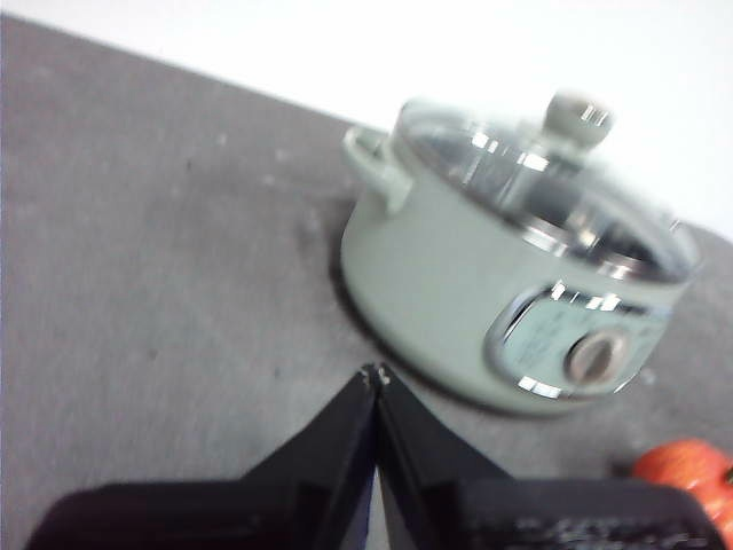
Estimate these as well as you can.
Trimming the image upward from its lower edge, which of the orange pumpkin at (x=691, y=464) or the knob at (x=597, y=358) is the last to be trimmed off? Answer: The knob.
When adding a border on one side to centre the knob, which side is left without a border, left or right? Answer: Left.
Panning which way, left or right, would bring the knob through the centre of the view before it exits? Answer: Right.
